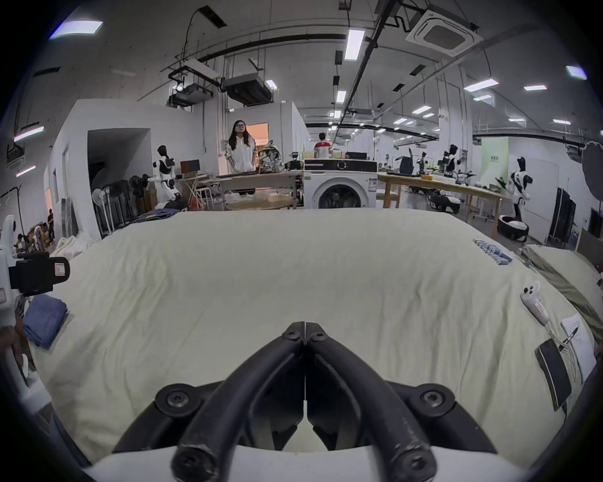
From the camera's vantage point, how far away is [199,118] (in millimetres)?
4736

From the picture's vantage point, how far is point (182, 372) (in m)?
0.182

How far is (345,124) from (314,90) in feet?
7.360

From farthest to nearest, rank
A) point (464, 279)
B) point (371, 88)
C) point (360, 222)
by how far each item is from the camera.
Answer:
point (371, 88)
point (360, 222)
point (464, 279)

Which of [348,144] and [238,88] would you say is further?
[348,144]

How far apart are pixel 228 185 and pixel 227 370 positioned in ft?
5.442

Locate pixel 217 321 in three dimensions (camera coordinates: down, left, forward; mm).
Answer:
(141, 148, 280)

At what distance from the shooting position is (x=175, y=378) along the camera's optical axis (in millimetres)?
170

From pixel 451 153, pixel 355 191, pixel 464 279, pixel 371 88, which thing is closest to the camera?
pixel 464 279

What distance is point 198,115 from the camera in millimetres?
4694

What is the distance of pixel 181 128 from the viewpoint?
426.0 centimetres

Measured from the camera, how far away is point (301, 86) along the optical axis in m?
6.551

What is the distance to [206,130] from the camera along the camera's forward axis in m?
4.936

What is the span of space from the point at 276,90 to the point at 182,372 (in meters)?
9.884

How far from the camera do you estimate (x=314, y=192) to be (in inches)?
56.59

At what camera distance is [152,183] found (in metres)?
3.663

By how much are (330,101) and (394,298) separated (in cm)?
935.3

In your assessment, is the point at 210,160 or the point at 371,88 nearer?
the point at 210,160

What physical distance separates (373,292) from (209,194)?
16.119 feet

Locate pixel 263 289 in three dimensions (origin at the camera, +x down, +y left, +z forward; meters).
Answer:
(0.100, 0.078, 0.364)

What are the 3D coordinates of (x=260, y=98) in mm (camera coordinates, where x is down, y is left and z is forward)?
(-4629, 1348, 4712)

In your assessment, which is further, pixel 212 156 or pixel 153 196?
pixel 212 156

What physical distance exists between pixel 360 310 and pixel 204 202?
4881 mm
